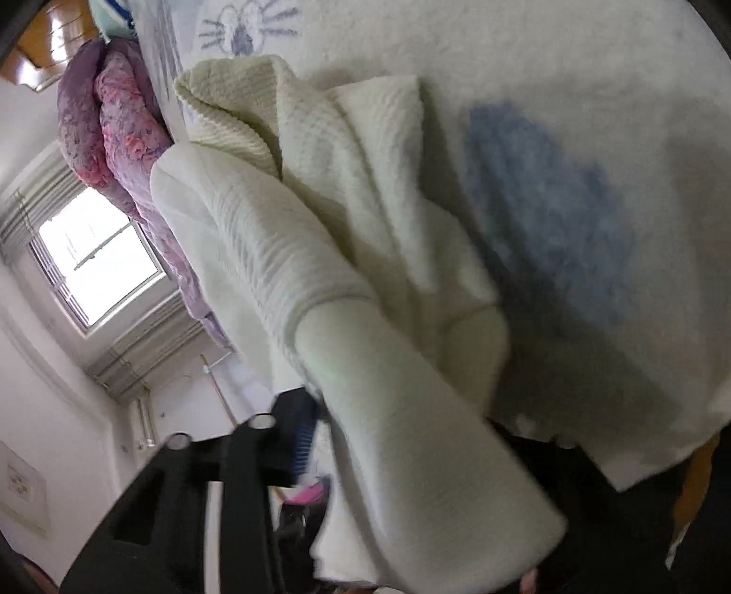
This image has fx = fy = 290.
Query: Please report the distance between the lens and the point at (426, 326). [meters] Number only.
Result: 0.11
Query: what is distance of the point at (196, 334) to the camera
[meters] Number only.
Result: 3.28
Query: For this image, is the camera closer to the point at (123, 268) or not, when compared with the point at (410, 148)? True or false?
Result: false
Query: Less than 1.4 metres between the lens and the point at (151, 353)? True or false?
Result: false
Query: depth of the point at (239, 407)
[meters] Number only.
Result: 2.71
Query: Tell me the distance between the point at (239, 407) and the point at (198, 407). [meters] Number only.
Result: 0.66
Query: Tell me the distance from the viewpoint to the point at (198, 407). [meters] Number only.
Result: 2.83
